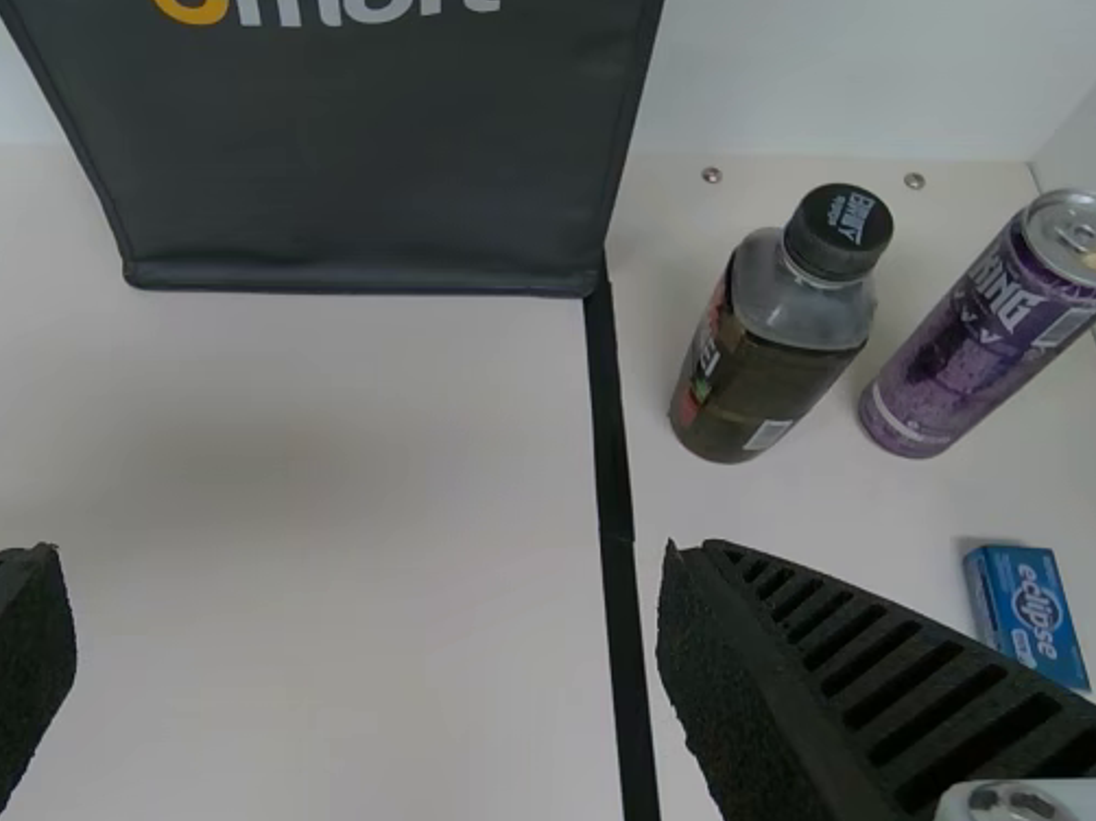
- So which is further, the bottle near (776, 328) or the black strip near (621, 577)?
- The black strip, it's more distant.
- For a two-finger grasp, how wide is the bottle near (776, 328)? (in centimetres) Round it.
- Close to 7 centimetres.
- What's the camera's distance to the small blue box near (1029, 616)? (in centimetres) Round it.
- Somewhere near 44 centimetres.
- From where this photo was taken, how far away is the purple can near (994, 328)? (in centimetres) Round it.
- I'd say 40 centimetres.
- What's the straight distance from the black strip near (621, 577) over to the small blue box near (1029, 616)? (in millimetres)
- I'd say 207 millimetres.
